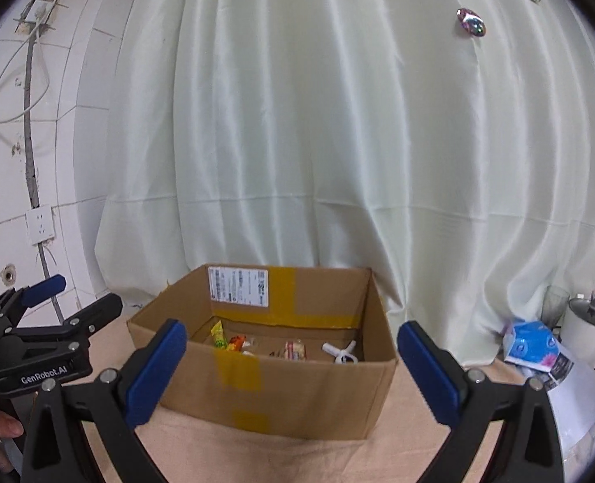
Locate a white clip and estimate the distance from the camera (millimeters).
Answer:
(341, 354), 420 millimeters

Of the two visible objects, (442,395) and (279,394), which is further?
(279,394)

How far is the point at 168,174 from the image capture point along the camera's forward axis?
0.420m

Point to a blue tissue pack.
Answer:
(532,341)

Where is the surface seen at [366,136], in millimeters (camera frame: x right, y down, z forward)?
(104, -160, 350)

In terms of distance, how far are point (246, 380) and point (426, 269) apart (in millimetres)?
344

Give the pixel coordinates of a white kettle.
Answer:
(588, 331)

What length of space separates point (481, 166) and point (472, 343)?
14.34 inches

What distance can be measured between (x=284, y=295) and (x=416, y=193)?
304 millimetres

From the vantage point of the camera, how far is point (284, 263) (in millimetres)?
492

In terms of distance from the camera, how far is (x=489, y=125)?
284mm

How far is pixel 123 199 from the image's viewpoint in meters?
0.395

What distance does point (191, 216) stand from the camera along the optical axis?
44.8 cm

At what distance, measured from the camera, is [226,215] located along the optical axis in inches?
17.84

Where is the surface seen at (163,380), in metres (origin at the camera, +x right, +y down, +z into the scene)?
(-0.050, 0.053, 0.075)

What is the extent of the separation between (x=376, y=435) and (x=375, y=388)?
0.435ft

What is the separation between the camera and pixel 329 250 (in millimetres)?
449

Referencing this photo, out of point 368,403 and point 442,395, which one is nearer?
point 442,395

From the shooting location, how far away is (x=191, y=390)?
26.7 cm

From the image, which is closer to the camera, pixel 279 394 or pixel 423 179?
pixel 279 394
